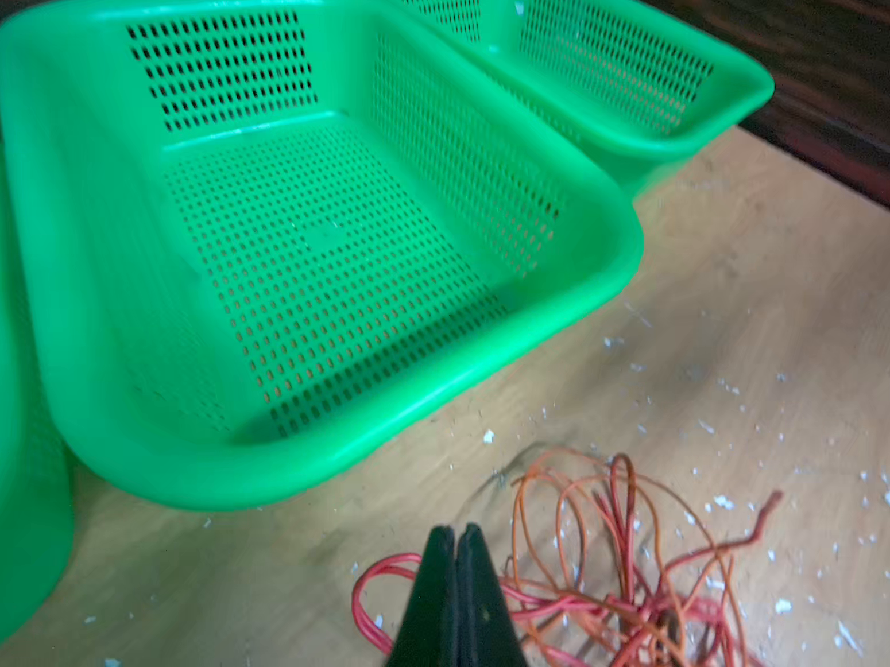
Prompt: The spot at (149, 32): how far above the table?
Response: ~8 centimetres

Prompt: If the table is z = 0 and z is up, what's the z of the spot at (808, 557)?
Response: ~0 centimetres

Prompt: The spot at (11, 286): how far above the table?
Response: ~10 centimetres

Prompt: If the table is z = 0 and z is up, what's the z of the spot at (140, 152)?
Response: ~2 centimetres

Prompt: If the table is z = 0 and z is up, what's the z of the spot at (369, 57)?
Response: ~6 centimetres

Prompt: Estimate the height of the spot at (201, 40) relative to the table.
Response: ~7 centimetres

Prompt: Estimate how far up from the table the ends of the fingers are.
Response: ~12 centimetres

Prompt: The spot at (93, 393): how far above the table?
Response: ~10 centimetres

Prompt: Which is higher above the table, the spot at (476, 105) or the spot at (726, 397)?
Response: The spot at (476, 105)

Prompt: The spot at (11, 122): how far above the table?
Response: ~10 centimetres

